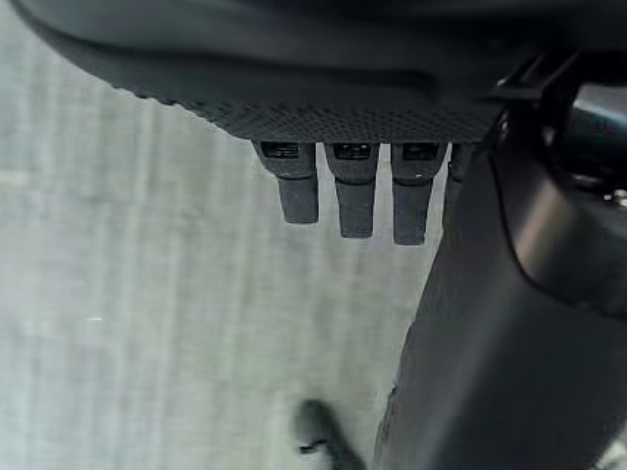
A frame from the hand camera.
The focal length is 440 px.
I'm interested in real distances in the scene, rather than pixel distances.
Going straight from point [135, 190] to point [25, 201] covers 17.3 cm.
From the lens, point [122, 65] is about 6.5 cm away.
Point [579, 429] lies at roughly 6.2 cm from the camera.
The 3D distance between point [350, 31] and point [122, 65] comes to 3.2 cm.
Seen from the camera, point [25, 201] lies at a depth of 71.1 cm.
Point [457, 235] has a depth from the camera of 6.8 cm.
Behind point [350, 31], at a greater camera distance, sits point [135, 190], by 60.5 cm.
